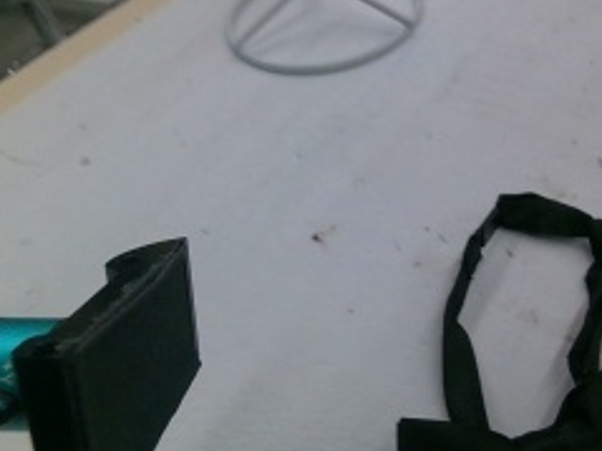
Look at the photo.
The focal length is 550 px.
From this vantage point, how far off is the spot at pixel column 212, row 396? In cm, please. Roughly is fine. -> The depth is 22cm.
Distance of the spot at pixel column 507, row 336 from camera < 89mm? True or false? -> false
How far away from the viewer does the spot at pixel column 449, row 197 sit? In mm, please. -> The depth is 264mm.
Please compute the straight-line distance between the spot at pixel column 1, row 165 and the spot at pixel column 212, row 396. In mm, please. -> roughly 215mm
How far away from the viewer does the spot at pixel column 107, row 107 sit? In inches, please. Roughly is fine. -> Around 14in.
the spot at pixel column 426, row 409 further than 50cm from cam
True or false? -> false
